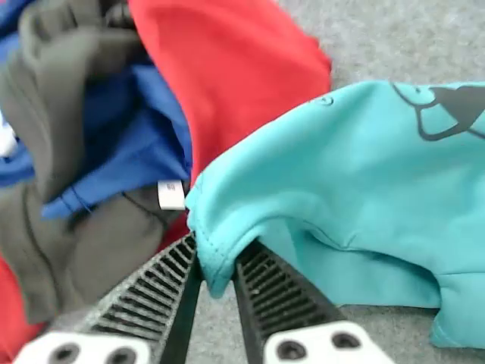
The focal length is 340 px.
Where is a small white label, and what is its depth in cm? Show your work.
Location: (170, 195)
Endpoints: (171, 180), (171, 209)
Size in the image = 209 - 180 = 29 px
Physical size ≈ 1.7 cm
Depth = focal length × physical size / size in the image = 340 × 1.7 / 29 = 19.9 cm
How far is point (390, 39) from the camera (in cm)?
25.0
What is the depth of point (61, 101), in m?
0.17
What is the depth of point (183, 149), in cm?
20.0
